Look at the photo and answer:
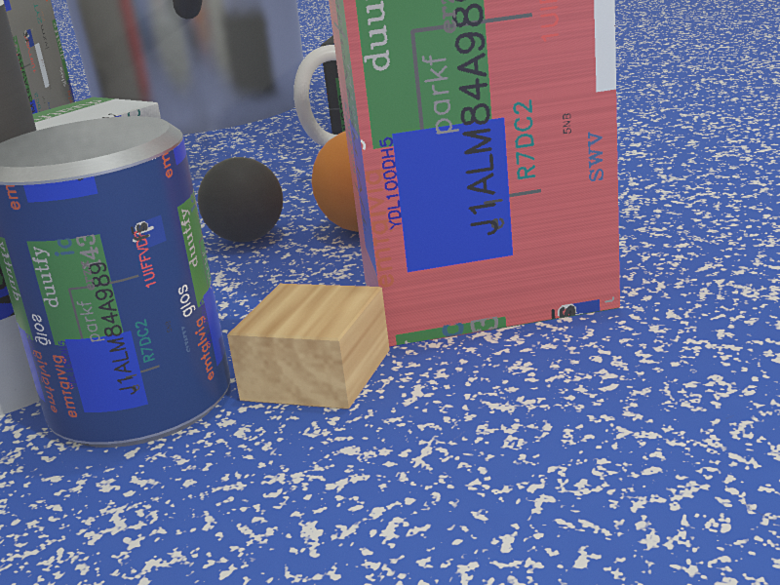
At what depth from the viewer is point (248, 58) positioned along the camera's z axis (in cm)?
82.2

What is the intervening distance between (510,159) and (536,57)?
4.1 centimetres

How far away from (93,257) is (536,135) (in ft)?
0.585

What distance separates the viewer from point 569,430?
1.138 feet

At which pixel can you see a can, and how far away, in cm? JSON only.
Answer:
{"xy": [110, 279], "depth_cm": 34.1}

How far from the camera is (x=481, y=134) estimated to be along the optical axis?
0.391 m

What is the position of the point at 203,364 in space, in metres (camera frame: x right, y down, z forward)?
(-0.071, 0.027, 0.374)

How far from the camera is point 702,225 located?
0.511 m

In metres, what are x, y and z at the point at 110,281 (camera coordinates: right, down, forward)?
(-0.097, -0.004, 0.341)

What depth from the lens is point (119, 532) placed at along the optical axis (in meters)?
0.320

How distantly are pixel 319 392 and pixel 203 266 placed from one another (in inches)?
2.56

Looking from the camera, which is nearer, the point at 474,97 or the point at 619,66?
the point at 474,97

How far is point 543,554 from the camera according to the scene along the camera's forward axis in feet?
0.944

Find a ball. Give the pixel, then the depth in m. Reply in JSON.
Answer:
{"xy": [240, 199], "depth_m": 0.535}

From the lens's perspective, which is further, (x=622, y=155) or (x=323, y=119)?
(x=323, y=119)

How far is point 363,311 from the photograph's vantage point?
15.22 inches

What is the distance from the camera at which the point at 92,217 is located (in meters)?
0.331

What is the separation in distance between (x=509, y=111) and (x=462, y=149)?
24 mm

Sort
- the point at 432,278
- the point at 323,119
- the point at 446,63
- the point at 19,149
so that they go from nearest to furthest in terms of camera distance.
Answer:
the point at 19,149 → the point at 446,63 → the point at 432,278 → the point at 323,119
